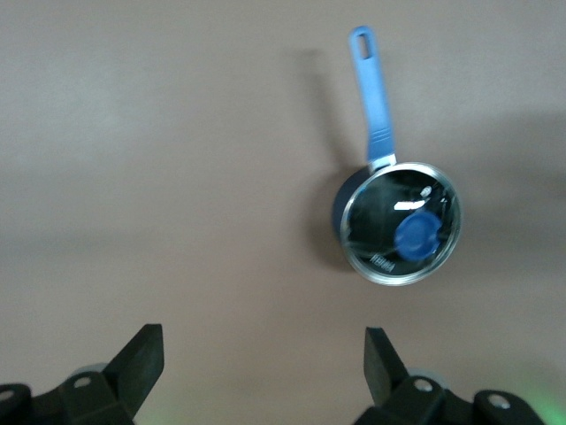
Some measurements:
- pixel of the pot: [400, 224]
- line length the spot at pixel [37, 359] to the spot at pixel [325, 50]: 0.656 m
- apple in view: no
